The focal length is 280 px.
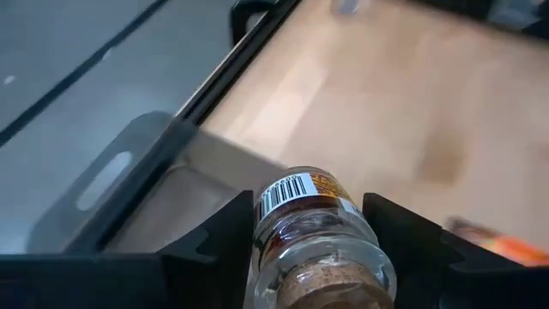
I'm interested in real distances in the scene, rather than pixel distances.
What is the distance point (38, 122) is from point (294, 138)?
4.937 ft

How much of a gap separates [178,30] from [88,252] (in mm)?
1660

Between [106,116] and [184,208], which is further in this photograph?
[106,116]

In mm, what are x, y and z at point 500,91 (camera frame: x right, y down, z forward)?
(296, -87, 364)

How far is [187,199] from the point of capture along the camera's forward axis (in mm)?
282

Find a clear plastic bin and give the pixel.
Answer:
(129, 184)

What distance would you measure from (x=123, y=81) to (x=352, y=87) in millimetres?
1406

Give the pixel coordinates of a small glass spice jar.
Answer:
(313, 236)

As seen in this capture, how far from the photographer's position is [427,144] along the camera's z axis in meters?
0.32

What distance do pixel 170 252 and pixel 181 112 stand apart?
0.28 metres

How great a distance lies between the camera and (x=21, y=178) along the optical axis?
1158 millimetres

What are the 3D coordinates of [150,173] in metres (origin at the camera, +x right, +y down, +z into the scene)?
(-0.125, 0.016, 0.274)

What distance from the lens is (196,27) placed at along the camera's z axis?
5.350 feet

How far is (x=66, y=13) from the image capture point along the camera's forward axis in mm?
1666

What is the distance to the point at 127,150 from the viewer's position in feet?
0.77

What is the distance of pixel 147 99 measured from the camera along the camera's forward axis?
53.61 inches

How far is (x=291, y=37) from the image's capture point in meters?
0.40

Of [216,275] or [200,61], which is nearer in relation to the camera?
[216,275]
